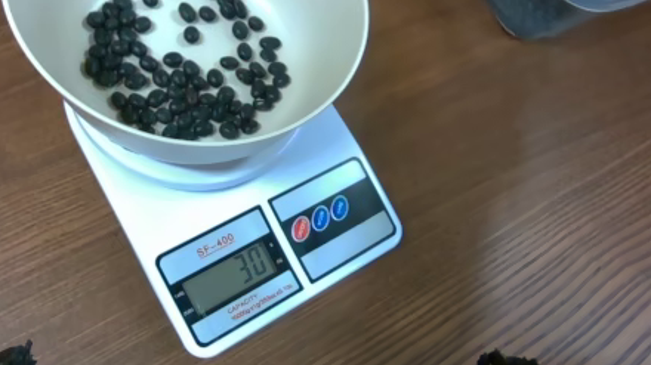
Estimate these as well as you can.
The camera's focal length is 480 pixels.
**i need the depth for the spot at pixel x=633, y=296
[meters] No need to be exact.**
Estimated at 0.37 m.

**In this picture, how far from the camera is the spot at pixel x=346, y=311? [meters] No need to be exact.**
Estimated at 0.30 m.

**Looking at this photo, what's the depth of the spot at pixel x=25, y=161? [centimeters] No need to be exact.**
It's about 26 cm away.

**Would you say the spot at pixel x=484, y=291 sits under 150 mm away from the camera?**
no

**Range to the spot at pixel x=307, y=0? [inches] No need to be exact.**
Close to 11 in.

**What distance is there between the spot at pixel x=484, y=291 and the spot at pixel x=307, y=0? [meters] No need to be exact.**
Around 0.22 m, point to point.

